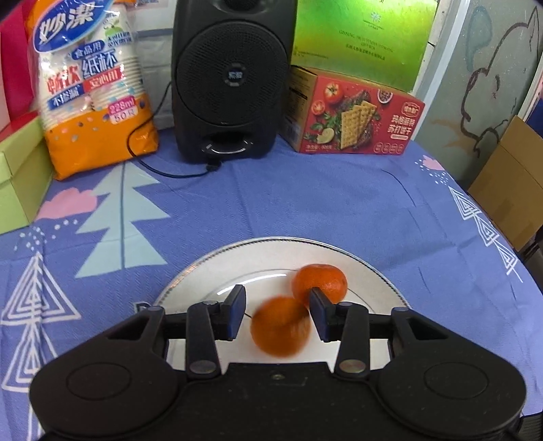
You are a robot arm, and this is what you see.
What's the depth to point <322, 314>? No need to be exact. Answer: 11 cm
What's the depth to point <357, 288>? No need to be exact. Answer: 19 cm
What's the depth to point <169, 185>? No need to be exact. Answer: 25 cm
